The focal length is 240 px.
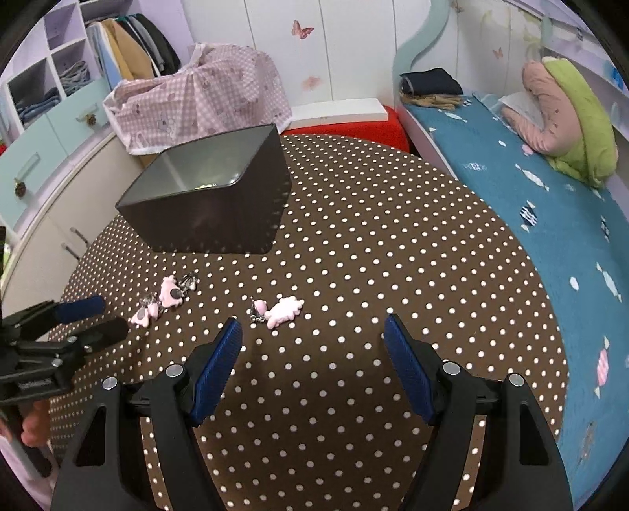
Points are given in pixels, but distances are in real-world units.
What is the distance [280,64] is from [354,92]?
0.476 metres

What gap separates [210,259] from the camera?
0.199m

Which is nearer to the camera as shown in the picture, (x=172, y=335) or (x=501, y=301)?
(x=501, y=301)

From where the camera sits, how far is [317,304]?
0.519 feet

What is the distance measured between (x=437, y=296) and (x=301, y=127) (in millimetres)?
1223

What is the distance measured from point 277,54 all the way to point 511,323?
1556 millimetres

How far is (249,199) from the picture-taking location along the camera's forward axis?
153 millimetres

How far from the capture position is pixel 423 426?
0.330 feet

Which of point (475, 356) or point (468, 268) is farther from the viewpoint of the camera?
point (468, 268)

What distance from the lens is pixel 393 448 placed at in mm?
97

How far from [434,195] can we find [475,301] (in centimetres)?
10.8

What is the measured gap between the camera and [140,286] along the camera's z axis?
7.73 inches

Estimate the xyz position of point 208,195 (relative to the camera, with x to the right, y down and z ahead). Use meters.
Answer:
(-0.066, -0.043, 0.145)

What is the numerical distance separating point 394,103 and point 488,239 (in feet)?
4.896

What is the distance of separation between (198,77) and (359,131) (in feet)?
2.660

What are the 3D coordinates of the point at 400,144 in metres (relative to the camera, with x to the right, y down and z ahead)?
(0.485, -0.623, 1.131)

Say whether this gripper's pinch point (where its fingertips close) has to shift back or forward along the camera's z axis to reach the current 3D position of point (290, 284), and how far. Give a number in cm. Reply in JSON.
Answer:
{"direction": "forward", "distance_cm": 4.2}

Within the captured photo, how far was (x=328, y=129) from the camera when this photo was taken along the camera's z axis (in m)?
1.100

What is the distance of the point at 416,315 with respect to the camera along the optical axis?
0.463ft

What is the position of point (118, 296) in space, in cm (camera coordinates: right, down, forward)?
(-20.1, 3.7, 19.5)

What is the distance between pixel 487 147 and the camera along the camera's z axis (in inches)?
28.10

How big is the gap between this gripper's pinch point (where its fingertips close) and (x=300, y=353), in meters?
0.023

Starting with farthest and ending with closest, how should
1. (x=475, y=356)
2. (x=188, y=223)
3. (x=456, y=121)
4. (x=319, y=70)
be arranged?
(x=319, y=70) → (x=456, y=121) → (x=188, y=223) → (x=475, y=356)

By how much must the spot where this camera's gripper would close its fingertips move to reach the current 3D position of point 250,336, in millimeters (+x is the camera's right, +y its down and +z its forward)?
(-40, 13, 23)

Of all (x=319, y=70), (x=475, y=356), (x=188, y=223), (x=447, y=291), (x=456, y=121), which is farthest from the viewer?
(x=319, y=70)

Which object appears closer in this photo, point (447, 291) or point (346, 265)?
point (447, 291)

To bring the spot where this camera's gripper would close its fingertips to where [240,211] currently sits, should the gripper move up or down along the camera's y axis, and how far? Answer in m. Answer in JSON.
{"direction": "up", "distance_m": 0.069}
